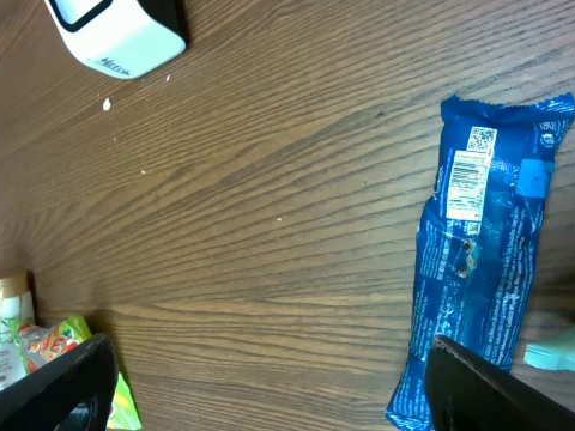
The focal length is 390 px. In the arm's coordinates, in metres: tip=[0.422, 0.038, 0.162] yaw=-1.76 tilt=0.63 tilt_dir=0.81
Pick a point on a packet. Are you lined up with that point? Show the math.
Packet: at (500, 141)
Spot straight below the gripper: (415, 247)
Gap right in the image ≈ 0.043 m
Gap up in the image ≈ 0.060 m
Image right, in the arm's axes = (cos(yaw), sin(yaw)) = (cos(-1.76), sin(-1.76)) = (-0.188, -0.982)
Image up, in the arm's axes = (-sin(yaw), cos(yaw)) = (0.982, -0.188)
Move = gap right · image right + gap up · image up = 0.043 · (-0.188, -0.982) + 0.060 · (0.982, -0.188) = (0.051, -0.054) m
New position = tip + move = (0.422, 0.038) + (0.051, -0.054) = (0.473, -0.016) m
Length of the move = √(0.051² + (-0.054)²) = 0.074 m
Lined up (within 0.02 m)? 0.074 ≥ 0.02, so no
